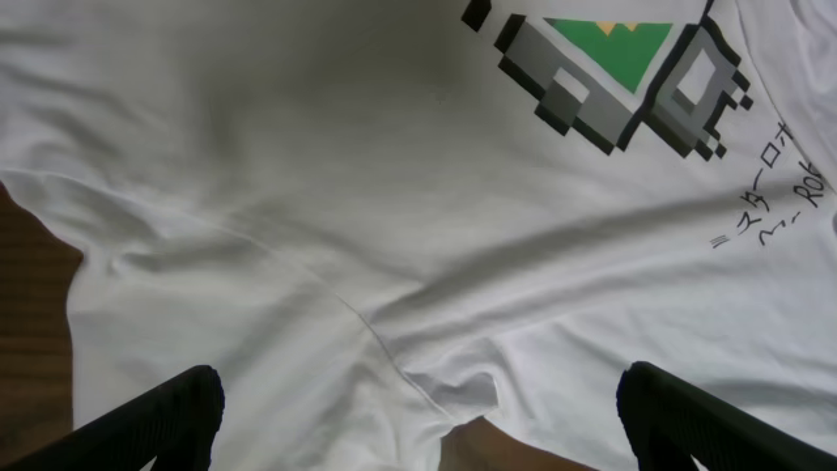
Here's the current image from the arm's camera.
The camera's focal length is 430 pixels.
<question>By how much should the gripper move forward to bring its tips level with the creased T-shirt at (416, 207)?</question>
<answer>10.3 centimetres more.</answer>
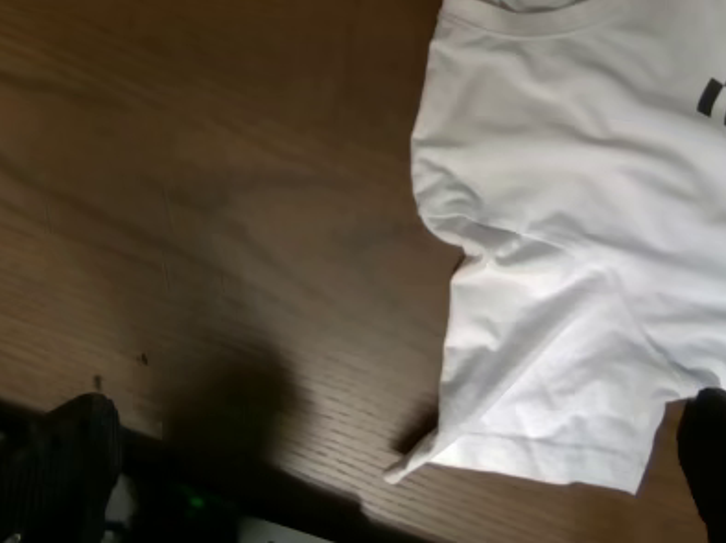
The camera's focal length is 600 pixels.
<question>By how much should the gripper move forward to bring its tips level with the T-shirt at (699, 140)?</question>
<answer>26.2 centimetres more.</answer>
